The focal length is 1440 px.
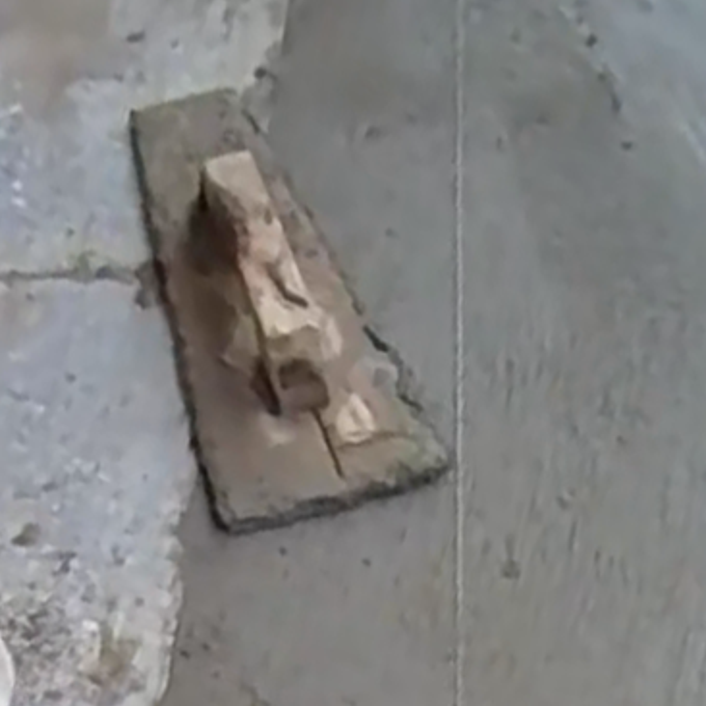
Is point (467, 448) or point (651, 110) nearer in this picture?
point (467, 448)

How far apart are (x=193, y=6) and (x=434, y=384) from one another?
1.469 ft

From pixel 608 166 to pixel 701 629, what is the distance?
36.9 centimetres

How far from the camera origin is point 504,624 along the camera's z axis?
0.70 m

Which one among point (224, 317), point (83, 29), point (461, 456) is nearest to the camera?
point (461, 456)

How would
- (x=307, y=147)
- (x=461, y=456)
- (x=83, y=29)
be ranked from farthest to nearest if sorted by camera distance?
(x=83, y=29)
(x=307, y=147)
(x=461, y=456)

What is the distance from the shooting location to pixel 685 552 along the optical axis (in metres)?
0.72

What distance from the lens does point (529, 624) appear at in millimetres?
699

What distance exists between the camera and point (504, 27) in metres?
1.06

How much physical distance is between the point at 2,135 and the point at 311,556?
442 millimetres

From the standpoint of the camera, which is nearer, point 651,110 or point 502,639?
point 502,639

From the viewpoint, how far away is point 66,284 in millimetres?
893

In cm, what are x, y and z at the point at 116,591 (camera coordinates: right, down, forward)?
(-11.9, 12.0, 71.8)

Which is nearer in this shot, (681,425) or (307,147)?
(681,425)

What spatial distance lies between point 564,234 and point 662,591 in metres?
0.27

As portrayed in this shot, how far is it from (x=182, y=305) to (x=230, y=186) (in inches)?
3.04

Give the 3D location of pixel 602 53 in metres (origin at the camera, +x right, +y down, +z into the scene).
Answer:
(0.171, -0.205, 1.031)

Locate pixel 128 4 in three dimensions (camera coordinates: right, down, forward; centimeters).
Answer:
(-17.6, -27.0, 115.0)

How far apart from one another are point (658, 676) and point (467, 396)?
7.80 inches

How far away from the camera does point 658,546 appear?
720mm

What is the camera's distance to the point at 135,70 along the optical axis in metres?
1.05

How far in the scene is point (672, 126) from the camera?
0.98m

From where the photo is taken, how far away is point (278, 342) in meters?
0.76
